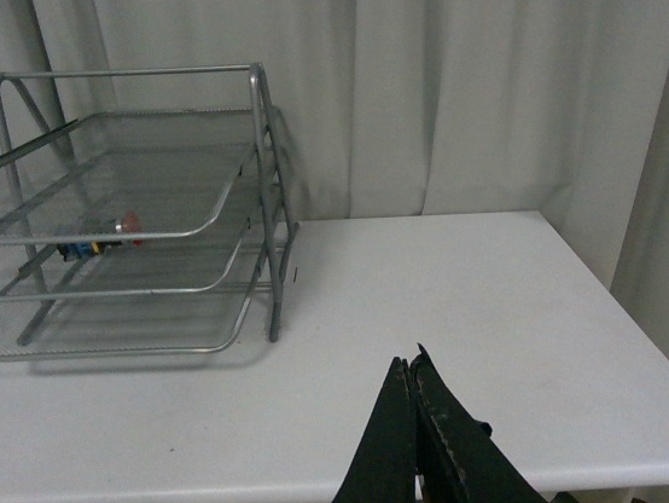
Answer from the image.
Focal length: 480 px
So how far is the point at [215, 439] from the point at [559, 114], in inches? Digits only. 24.1
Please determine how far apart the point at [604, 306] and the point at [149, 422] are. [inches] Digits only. 19.6
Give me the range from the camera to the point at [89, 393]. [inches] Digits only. 18.4
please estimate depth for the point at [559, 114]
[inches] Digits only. 26.5
